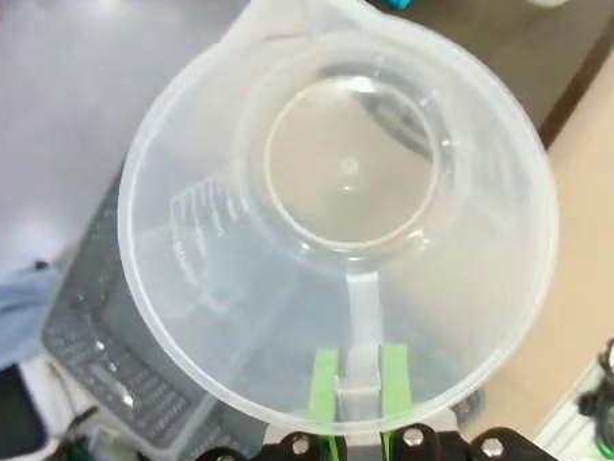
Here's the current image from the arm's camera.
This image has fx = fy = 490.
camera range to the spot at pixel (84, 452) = 161 cm
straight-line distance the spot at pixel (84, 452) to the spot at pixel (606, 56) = 195 cm
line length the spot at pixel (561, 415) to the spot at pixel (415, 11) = 62 cm
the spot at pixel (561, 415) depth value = 66 cm
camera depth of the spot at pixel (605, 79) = 50 cm
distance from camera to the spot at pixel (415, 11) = 53 cm
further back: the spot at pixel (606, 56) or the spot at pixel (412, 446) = the spot at pixel (606, 56)
